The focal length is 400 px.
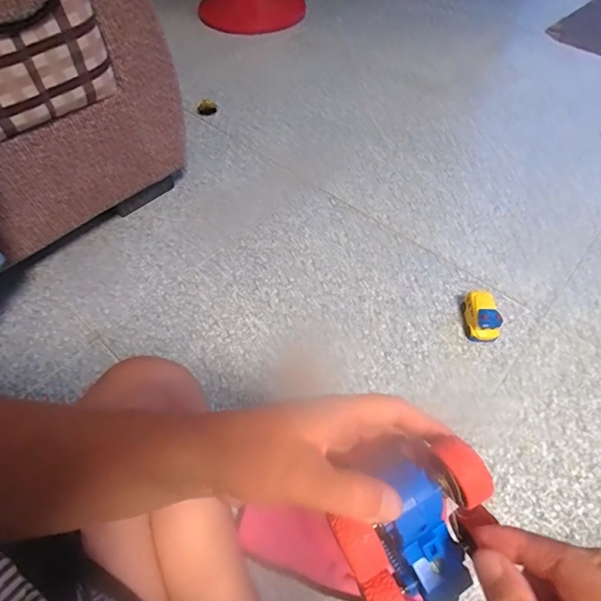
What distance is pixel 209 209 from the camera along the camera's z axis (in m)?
0.98

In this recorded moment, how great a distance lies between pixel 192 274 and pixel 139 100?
35.0 cm

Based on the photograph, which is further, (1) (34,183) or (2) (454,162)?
(2) (454,162)

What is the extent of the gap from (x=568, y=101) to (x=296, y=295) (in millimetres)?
1191

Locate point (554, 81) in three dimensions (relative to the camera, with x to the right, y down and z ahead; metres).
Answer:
(0.885, -0.764, 1.380)

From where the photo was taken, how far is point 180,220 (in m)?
0.95

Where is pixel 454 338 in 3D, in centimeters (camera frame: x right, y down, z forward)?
(29.2, 7.2, 75.0)

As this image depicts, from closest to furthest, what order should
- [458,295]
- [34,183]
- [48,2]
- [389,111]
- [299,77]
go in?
1. [48,2]
2. [34,183]
3. [458,295]
4. [389,111]
5. [299,77]

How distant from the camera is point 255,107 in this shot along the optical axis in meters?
1.23

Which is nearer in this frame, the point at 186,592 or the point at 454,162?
the point at 186,592

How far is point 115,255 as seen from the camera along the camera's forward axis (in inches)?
34.10

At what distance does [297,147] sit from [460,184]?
1.500 feet

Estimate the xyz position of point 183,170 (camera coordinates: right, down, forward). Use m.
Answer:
(-0.305, -0.339, 1.030)

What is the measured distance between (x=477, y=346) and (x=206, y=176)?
765 mm

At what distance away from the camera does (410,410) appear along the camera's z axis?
0.25 metres

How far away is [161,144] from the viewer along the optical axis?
0.85 m

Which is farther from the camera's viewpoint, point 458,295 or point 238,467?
point 458,295

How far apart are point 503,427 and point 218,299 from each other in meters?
0.56

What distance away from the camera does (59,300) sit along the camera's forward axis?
796 millimetres

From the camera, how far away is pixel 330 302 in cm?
79.8

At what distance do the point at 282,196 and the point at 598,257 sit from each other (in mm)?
733

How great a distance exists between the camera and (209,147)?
43.17 inches

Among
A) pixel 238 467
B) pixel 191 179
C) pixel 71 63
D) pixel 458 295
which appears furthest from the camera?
pixel 191 179
